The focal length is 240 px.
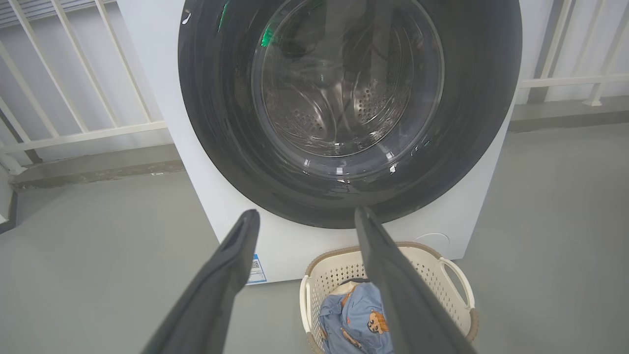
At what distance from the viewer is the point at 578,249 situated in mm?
587

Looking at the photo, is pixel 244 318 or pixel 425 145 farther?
pixel 244 318

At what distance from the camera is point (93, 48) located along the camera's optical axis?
3.259 ft

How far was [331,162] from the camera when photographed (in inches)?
18.82

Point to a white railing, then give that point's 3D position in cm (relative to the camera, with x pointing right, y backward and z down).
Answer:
(73, 133), at (-117.4, -115.7, -18.7)

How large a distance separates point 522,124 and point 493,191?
2.172 ft

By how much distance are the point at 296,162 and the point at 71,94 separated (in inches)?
50.68

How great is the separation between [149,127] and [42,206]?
1.955 ft

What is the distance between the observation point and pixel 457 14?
0.992ft

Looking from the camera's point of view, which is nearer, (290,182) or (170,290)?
(290,182)

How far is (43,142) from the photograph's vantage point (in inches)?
44.54

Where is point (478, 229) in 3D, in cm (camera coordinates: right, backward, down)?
(48.0, -69.1, 16.8)

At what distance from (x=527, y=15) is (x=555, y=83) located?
1297 millimetres

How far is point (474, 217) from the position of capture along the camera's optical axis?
1.723 feet

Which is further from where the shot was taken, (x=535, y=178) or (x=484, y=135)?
(x=535, y=178)

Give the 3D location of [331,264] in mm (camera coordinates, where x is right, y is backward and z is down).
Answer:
(44, -537, 206)

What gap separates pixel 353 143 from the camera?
0.473 metres

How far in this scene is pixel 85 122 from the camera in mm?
1139
